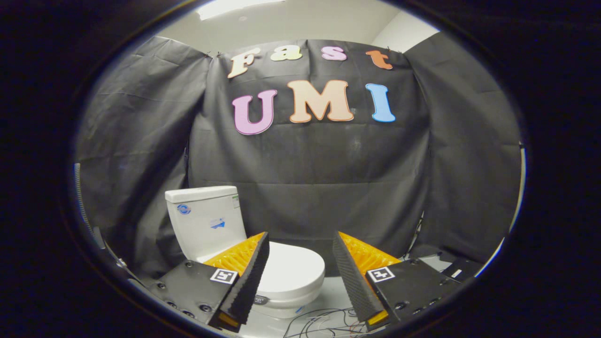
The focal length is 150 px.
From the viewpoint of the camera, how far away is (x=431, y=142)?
73.5 cm

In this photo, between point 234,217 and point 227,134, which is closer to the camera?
point 234,217

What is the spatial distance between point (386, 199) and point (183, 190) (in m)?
1.04

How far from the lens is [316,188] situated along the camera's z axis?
819mm

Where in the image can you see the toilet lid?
(293, 272)

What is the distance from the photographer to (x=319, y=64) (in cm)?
71.5

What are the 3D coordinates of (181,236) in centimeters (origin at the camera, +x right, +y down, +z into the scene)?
(-44.6, 25.7, 37.7)

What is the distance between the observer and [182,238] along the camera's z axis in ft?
1.25

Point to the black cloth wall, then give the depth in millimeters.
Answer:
(328,178), 812 millimeters

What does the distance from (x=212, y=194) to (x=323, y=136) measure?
2.040 feet

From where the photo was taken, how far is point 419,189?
771mm

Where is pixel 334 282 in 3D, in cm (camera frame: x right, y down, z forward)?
(16.7, 68.2, 64.0)

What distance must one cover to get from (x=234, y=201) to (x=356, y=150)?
2.277 ft

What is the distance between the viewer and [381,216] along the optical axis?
803mm

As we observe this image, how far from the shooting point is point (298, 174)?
0.82 metres

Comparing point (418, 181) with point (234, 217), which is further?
point (418, 181)

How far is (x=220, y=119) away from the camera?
819 mm

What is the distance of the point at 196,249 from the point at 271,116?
32.69 inches
